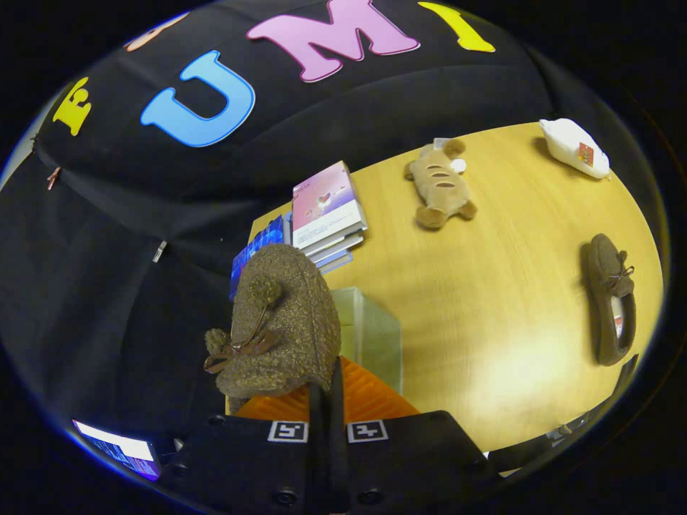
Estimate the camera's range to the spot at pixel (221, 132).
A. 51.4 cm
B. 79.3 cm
A

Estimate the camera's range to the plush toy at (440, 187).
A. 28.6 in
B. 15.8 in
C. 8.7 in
B

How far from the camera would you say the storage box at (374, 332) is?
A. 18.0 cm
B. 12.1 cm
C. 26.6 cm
C

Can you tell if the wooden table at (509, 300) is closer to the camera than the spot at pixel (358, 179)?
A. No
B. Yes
B

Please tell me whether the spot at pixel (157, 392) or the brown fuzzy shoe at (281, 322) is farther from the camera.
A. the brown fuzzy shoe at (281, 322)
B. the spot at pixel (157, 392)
B

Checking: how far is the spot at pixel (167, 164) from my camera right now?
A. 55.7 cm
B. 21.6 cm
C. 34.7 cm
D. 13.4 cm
A

